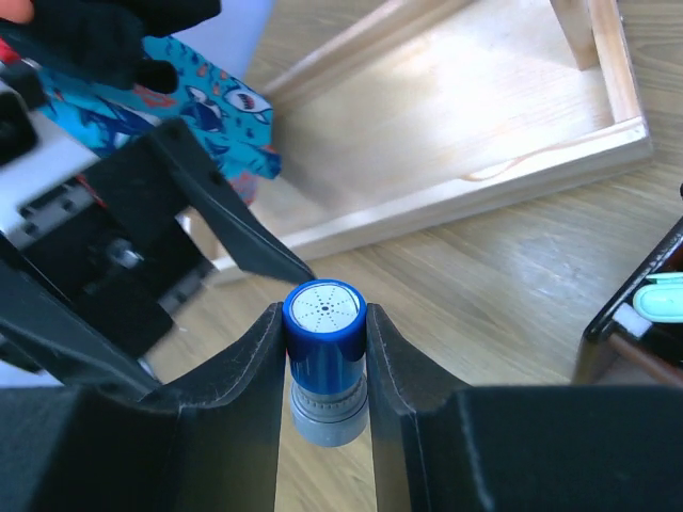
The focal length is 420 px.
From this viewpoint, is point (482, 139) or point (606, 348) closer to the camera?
point (606, 348)

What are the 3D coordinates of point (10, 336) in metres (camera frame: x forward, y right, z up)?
(0.189, -0.153, -0.036)

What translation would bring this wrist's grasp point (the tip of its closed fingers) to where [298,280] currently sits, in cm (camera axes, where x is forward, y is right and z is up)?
(8.1, -1.9, 0.8)

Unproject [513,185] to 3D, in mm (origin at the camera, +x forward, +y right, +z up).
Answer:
(325, 132, 57)

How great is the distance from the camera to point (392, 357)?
0.094m

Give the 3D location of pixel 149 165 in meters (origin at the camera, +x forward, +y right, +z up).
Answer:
(0.230, -0.108, 0.051)

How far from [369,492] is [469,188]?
0.304 metres

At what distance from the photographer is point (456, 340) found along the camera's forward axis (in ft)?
1.240

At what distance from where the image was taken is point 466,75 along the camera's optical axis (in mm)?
413

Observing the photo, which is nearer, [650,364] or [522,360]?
[650,364]

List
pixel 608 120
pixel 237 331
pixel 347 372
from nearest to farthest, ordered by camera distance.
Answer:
1. pixel 347 372
2. pixel 608 120
3. pixel 237 331

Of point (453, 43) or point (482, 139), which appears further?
point (453, 43)

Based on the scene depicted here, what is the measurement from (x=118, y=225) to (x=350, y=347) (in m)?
0.167

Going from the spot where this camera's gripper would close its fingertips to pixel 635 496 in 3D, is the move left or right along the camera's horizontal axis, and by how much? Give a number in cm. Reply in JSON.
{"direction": "right", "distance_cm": 2.6}

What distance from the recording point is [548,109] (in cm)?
35.5

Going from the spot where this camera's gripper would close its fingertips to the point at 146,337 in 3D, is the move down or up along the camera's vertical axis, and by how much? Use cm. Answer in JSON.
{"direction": "down", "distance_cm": 2.5}

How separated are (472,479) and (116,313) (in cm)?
23.4

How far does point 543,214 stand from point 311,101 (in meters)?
0.348

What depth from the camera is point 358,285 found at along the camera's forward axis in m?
0.463

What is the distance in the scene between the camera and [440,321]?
392 millimetres

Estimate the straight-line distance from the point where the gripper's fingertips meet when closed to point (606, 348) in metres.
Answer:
0.143

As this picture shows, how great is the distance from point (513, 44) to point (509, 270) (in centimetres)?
21.2

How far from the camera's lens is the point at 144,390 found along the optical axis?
0.580ft

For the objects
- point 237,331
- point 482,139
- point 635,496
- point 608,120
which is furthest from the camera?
point 237,331

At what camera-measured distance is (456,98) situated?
416 millimetres

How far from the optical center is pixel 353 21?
0.550 meters

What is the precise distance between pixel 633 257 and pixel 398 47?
0.334 m
